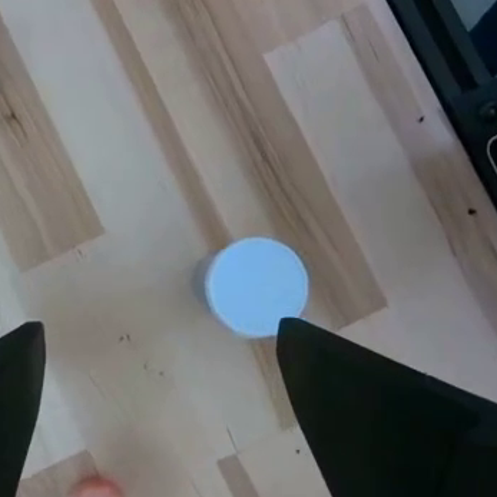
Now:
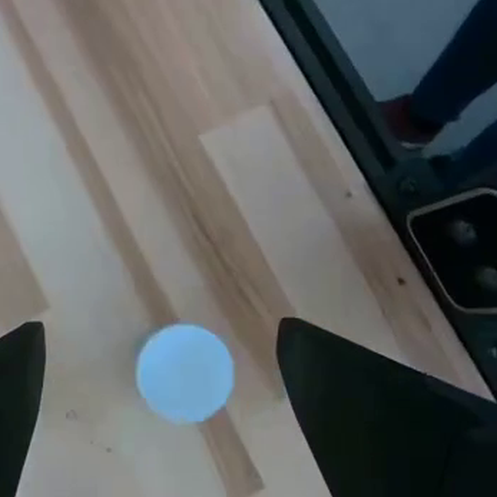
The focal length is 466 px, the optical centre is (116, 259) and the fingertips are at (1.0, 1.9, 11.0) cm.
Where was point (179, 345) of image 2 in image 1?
[250, 257]
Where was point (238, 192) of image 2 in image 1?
[302, 115]
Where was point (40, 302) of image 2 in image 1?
[96, 228]
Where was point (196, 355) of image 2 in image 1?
[267, 267]
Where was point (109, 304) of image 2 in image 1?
[166, 231]
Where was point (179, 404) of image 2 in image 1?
[249, 316]
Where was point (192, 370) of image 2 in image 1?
[262, 282]
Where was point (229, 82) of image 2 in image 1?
out of view
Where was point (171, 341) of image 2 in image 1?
[241, 255]
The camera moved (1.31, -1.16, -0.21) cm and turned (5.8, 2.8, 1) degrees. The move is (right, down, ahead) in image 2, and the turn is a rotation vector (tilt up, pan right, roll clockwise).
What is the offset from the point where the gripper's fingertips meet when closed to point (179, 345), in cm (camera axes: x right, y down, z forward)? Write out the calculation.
Same point in image 1: (250, 257)
Lens distortion: small
Without the rotation = (250, 257) rotated by (-5.8, -2.8, -1) degrees = (227, 302)
Shift in x = 227 - 179 = 48 px
Pixels from centre = 227 - 116 = 111 px
Depth = (focal length × move right - pixels from centre × move ahead) / shift = (466 × 1.31 - 111 × (-0.21)) / 48 = (610.46 - (-23.31)) / 48 = 633.77 / 48 = 13.2 cm
Right of the camera = (x - centre x) × depth / focal length = (179 - 116) × 13.2 / 466 = 1.8 cm
Down from the camera = (y - centre y) × depth / focal length = (345 - 259) × 13.2 / 466 = 2.4 cm
From the fingertips = (right, down, depth) - fingertips = (1.8, 2.4, 13.2) - (1.0, 1.9, 11.0) = (0.8, 0.5, 2.2) cm
Between the fingers? no
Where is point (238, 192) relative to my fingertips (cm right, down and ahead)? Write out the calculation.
Same point in image 1: (302, 115)
Lens distortion: small
Without the rotation = (302, 115) rotated by (-5.8, -2.8, -1) degrees = (270, 164)
Shift in x = 270 - 238 = 32 px
Pixels from centre = 270 - 116 = 154 px
Depth = (focal length × move right - pixels from centre × move ahead) / shift = (466 × 1.31 - 154 × (-0.21)) / 32 = (610.46 - (-32.34)) / 32 = 642.8 / 32 = 20.1 cm
Right of the camera = (x - centre x) × depth / focal length = (238 - 116) × 20.1 / 466 = 5.3 cm
Down from the camera = (y - centre y) × depth / focal length = (192 - 259) × 20.1 / 466 = -2.9 cm
From the fingertips = (right, down, depth) - fingertips = (5.3, -2.9, 20.1) - (1.0, 1.9, 11.0) = (4.3, -4.8, 9.1) cm
Between the fingers? no
